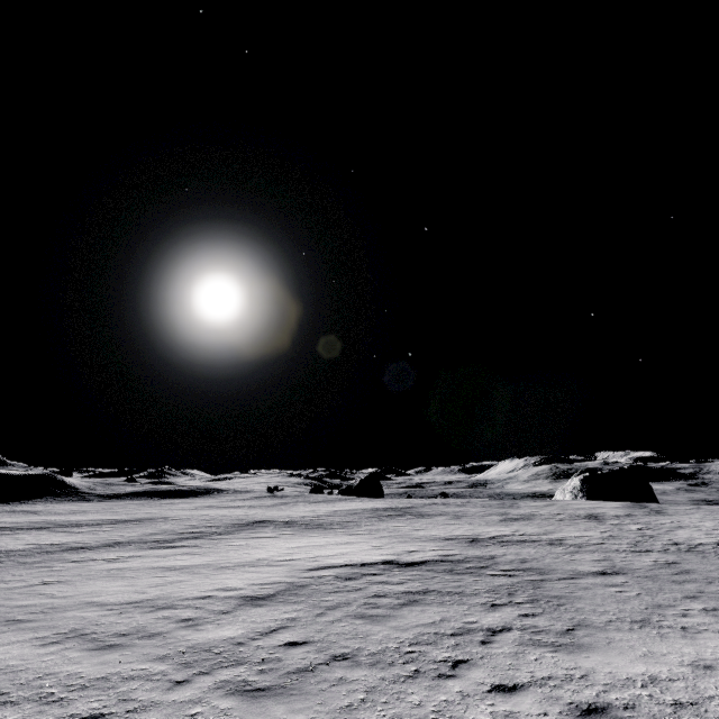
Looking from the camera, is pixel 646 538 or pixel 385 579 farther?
pixel 646 538

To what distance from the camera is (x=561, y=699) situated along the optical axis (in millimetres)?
5355

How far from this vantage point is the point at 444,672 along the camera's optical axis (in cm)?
621

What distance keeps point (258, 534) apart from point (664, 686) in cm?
2622

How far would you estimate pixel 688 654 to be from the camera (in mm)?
6848

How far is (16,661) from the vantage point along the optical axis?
22.4 ft

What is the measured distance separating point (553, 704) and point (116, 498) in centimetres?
8769

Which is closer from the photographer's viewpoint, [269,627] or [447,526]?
[269,627]

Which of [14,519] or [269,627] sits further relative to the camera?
[14,519]

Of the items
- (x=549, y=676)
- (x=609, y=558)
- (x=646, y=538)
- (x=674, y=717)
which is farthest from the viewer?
(x=646, y=538)

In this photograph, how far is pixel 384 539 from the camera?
910 inches

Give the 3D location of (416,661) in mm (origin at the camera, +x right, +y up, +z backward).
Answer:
(1049, -5578, -6648)

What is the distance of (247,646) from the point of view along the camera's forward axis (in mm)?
7359

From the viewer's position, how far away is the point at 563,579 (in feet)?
41.9

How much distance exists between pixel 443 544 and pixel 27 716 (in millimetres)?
19340

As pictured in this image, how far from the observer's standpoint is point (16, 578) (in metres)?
15.0

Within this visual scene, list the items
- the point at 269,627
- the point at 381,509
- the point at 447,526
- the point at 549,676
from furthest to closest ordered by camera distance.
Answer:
the point at 381,509
the point at 447,526
the point at 269,627
the point at 549,676

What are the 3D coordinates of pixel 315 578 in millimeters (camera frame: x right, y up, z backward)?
(-1645, -8101, -13328)

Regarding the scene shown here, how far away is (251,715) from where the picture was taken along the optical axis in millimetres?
5027

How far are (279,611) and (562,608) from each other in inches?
297

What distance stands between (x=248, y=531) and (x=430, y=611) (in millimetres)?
23134

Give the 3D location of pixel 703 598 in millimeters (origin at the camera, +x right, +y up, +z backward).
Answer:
(10035, -6957, -10477)

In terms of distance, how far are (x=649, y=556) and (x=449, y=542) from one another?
9633 mm
